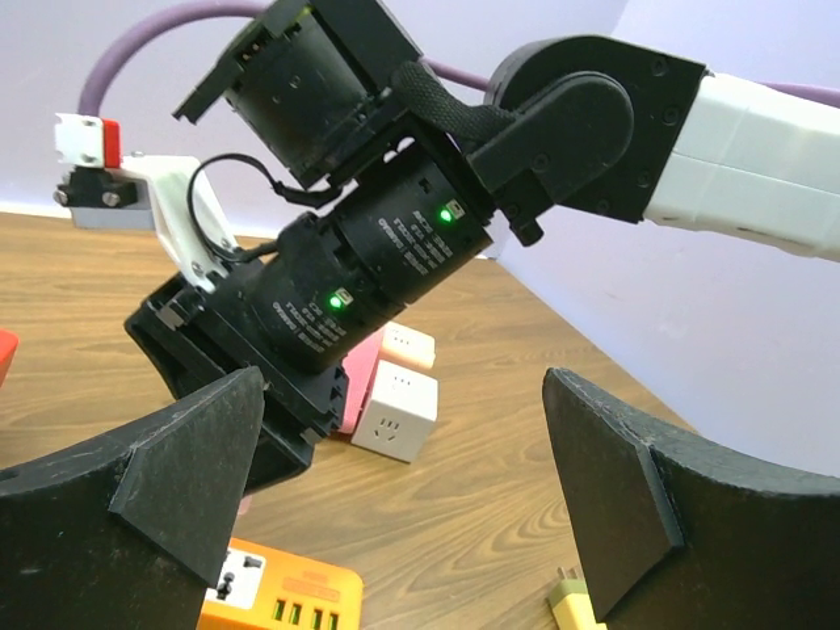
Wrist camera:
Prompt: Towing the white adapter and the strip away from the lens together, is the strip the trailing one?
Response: Yes

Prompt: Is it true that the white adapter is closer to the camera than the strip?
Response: No

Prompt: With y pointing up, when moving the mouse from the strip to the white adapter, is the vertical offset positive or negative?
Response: Positive

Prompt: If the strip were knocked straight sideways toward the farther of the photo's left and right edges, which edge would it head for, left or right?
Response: Right

